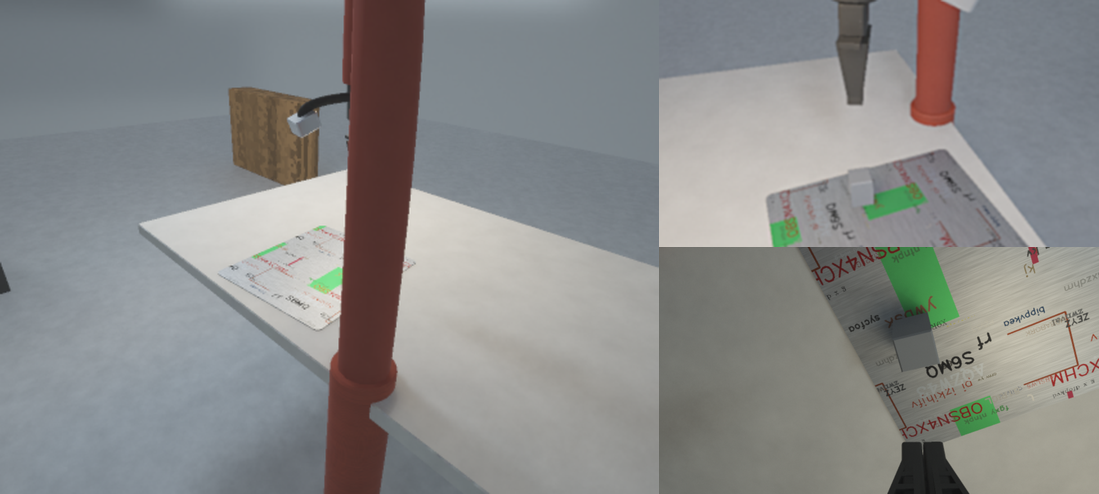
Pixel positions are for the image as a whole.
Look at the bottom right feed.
From the fingertips, the distance to the block at 914,342 comes to 5 inches.
